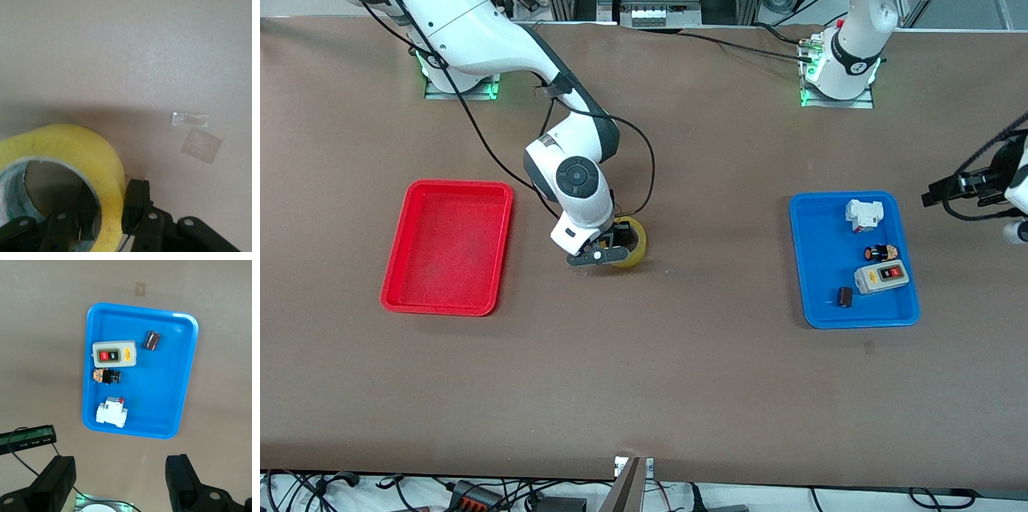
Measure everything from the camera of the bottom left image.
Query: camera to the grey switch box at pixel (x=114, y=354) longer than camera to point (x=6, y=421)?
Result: No
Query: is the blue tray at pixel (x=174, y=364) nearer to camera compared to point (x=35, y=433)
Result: No
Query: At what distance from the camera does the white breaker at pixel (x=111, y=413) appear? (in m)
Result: 0.542 m
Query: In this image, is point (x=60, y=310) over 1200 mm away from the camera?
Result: No
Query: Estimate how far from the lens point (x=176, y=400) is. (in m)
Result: 0.540 m
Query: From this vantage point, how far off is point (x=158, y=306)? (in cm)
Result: 49.1 cm
